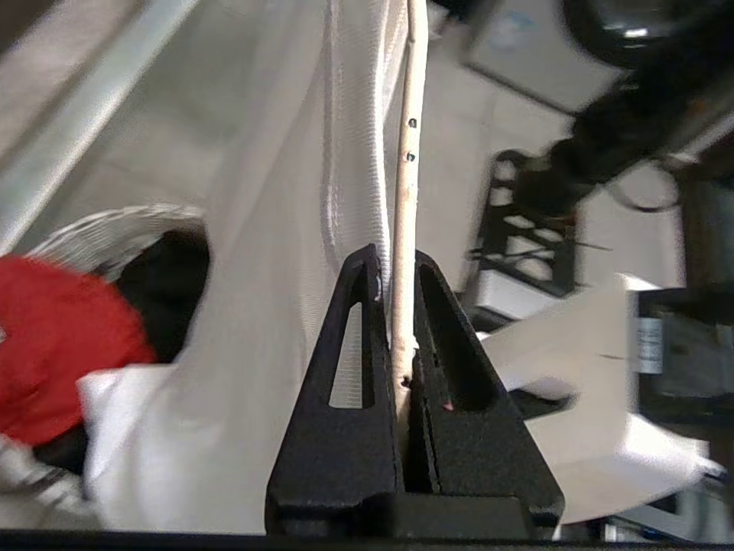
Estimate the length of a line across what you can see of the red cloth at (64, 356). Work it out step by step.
Actual size ≈ 18.3 cm
Endpoints: (64, 431), (66, 270)
Size in pixels = sqrt((66 - 64)^2 + (431 - 270)^2) = 161 px
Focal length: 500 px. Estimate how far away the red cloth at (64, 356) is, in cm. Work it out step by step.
Distance = focal length * actual size / size in pixels = 500 * 18.3 / 161 = 56.8 cm
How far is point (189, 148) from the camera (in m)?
1.166
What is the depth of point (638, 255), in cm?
141.9
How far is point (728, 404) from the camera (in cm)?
28.5
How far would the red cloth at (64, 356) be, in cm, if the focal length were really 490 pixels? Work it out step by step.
Distance = focal length * actual size / size in pixels = 490 * 18.3 / 161 = 55.7 cm
